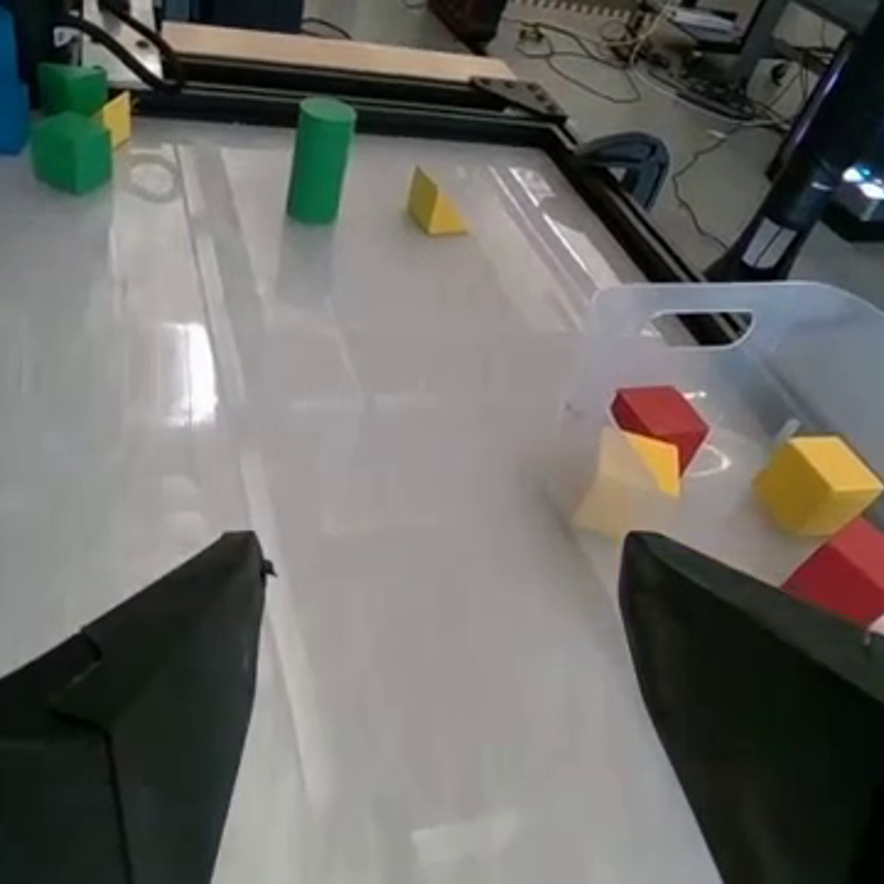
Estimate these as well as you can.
Does the green cylinder at (x=327, y=119) fail to be nearer the lens than the red block at (x=858, y=575)? Answer: Yes.
If this image is rotated 90 degrees clockwise, would the yellow block at (x=818, y=487) end up above or below the gripper? Answer: Below.
If a sheet slid horizontally across the camera's lens and covered the red block at (x=858, y=575) before the green cylinder at (x=327, y=119), which side did it come in from, left or right? Answer: Right.
If this photo were printed on thin paper and viewed through the back against a light, would the green cylinder at (x=327, y=119) appear to the left or right of the yellow block at (x=818, y=487)? Answer: Right.
Imagine walking toward the camera from a point far beyond both objects along its line of sight. Which would you reach first, the green cylinder at (x=327, y=119) or the red block at (x=858, y=575)? Answer: The green cylinder.
When the red block at (x=858, y=575) is dragged toward the photo's centre, which side of it trails, left or right? Answer: Right.
